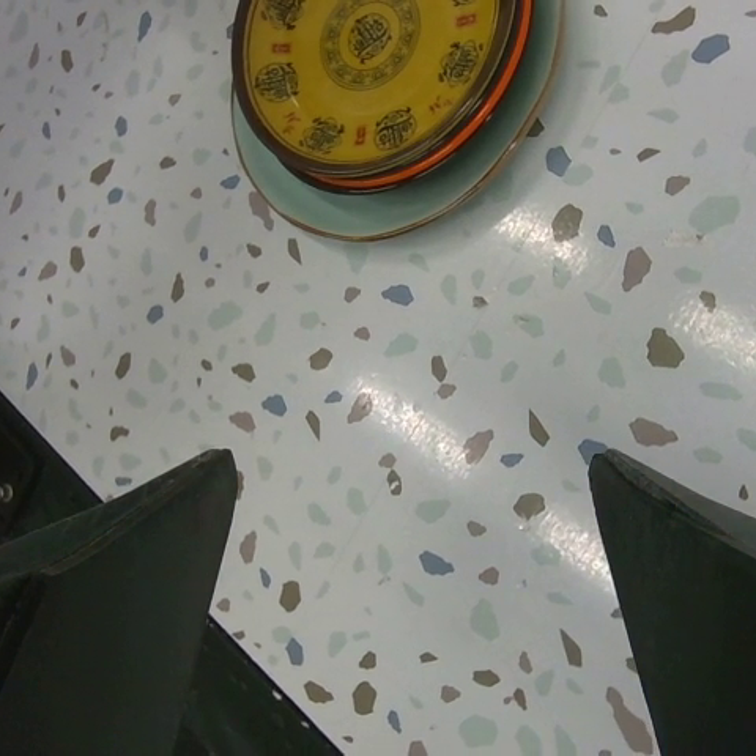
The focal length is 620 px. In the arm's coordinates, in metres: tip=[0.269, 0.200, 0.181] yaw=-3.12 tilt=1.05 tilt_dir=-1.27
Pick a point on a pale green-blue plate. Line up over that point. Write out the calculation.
Pale green-blue plate: at (391, 213)
Where the gripper would land: (563, 457)
Gap right in the picture ≈ -0.077 m
Gap up in the picture ≈ 0.125 m
Picture right, in the arm's axes = (cos(yaw), sin(yaw)) = (cos(-3.12), sin(-3.12)) = (-1.000, -0.022)
Picture up, in the arm's axes = (-sin(yaw), cos(yaw)) = (0.022, -1.000)
Move = gap right * picture right + gap up * picture up = -0.077 * (-1.000, -0.022) + 0.125 * (0.022, -1.000) = (0.080, -0.123) m
New position = tip + move = (0.269, 0.200) + (0.080, -0.123) = (0.349, 0.077) m
Distance to move = sqrt(0.080^2 + (-0.123)^2) = 0.147 m
Lined up already (within 0.02 m)? 0.147 >= 0.02, so no
